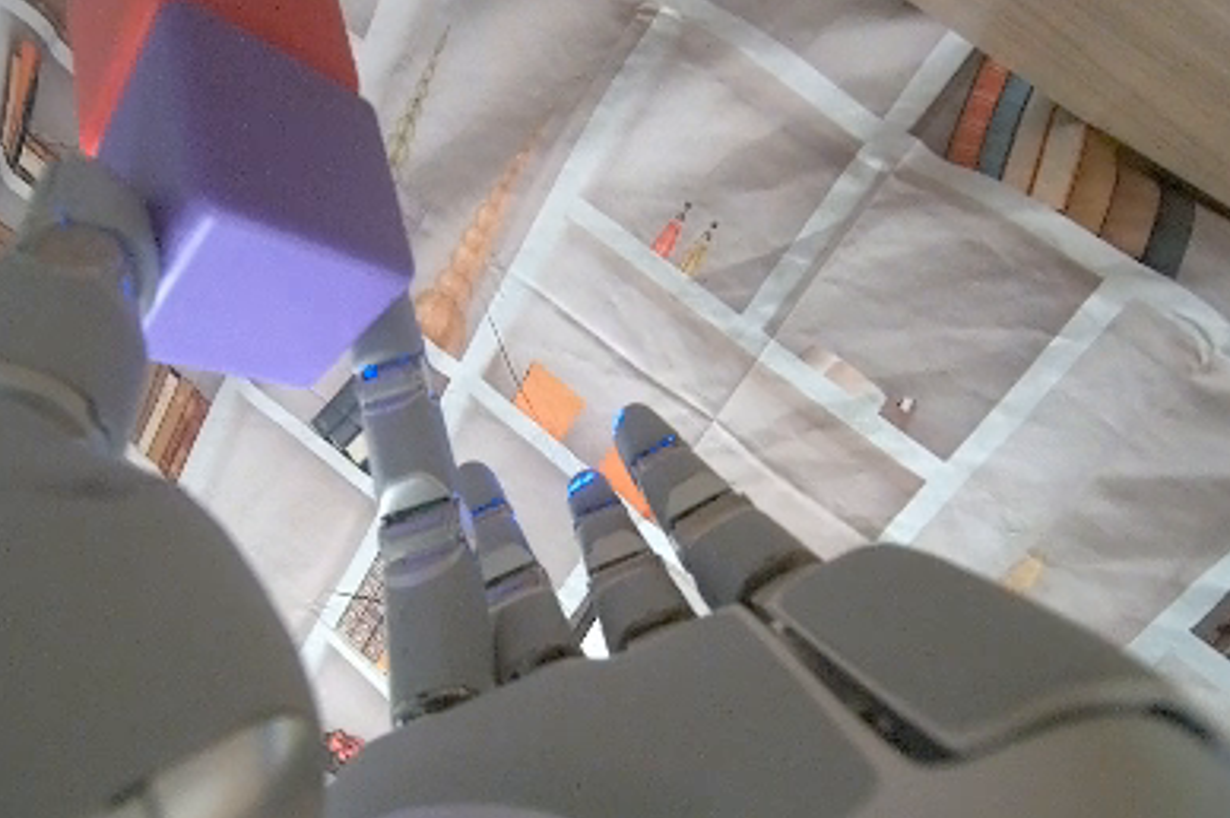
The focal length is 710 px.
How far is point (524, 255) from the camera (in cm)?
58.3
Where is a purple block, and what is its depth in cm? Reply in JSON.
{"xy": [242, 141], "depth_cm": 11.4}
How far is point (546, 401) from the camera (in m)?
0.601
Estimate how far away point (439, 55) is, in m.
0.581
